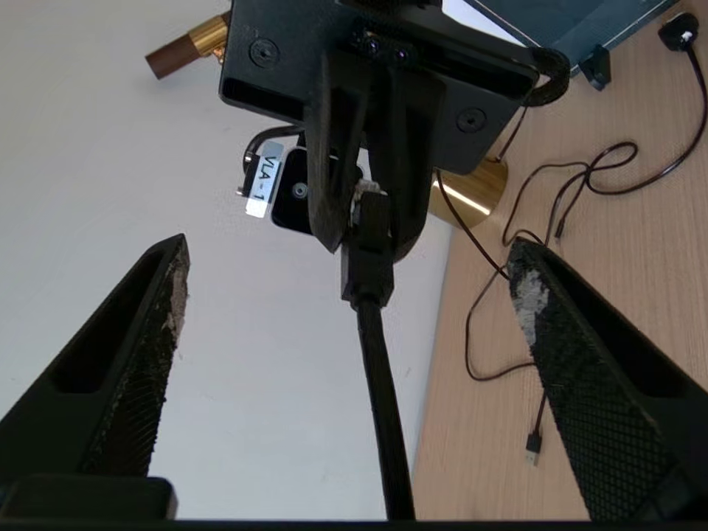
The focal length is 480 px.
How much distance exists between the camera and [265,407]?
0.55m

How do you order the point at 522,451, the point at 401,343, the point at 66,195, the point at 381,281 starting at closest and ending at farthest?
1. the point at 381,281
2. the point at 522,451
3. the point at 66,195
4. the point at 401,343

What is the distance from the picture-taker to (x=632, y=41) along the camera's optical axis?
1.993 ft

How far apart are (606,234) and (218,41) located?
0.53m

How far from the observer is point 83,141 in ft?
1.90

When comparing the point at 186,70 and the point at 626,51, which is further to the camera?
the point at 186,70

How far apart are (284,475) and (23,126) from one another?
0.52 metres

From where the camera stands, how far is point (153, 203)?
23.13 inches

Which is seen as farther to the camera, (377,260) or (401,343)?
(401,343)

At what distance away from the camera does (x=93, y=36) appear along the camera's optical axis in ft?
2.11

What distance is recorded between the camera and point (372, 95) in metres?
0.17

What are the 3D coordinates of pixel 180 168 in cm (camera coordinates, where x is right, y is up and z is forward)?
(-23.1, 13.0, 62.2)

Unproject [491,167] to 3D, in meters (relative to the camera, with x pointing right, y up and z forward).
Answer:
(0.193, 0.139, 0.702)

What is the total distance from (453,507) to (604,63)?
1.810ft

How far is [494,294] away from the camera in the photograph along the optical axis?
625mm

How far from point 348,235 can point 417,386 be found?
1.838ft

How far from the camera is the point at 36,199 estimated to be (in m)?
0.53

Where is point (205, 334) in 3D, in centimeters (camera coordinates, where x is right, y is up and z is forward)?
(-17.5, -8.1, 55.1)

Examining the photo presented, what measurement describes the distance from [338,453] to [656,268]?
38.1 centimetres

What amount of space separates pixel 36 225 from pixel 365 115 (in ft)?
1.67

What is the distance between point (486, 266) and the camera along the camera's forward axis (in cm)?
66.1

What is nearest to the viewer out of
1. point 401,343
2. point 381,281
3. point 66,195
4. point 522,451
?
point 381,281

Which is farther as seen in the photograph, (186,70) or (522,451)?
(186,70)
